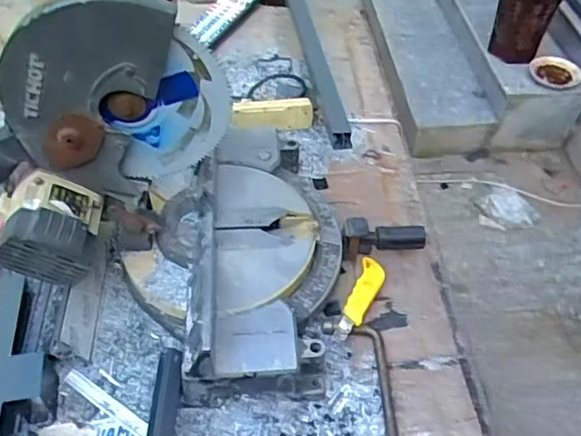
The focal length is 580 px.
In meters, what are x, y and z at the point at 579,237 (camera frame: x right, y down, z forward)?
(0.984, 0.067, 1.957)

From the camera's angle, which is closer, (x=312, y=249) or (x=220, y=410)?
(x=220, y=410)

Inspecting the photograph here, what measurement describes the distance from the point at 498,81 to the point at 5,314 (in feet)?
6.609

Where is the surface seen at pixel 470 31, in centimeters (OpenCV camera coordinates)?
(79.4, -82.1, 253.3)

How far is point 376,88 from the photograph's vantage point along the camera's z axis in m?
1.323

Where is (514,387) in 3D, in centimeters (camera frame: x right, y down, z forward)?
(60.2, 45.3, 154.3)

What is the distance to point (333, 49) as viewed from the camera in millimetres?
1348

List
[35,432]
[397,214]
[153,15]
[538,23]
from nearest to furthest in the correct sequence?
[153,15] < [35,432] < [397,214] < [538,23]

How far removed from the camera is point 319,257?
0.869m

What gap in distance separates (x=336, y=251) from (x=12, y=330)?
470 mm

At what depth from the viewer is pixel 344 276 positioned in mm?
906

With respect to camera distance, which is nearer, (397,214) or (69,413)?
(69,413)

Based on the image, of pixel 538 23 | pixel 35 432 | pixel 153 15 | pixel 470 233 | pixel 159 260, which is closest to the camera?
pixel 153 15

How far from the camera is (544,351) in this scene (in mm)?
1631

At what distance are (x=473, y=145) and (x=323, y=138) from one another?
1.282 m

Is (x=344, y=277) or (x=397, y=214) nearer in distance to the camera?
(x=344, y=277)

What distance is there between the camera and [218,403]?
771 millimetres

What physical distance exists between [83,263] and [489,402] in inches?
46.57

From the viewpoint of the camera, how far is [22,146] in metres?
0.717

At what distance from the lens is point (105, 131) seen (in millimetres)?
704

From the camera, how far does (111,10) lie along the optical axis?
0.599 metres

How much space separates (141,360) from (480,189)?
1.562m

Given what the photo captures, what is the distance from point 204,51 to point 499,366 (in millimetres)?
1290
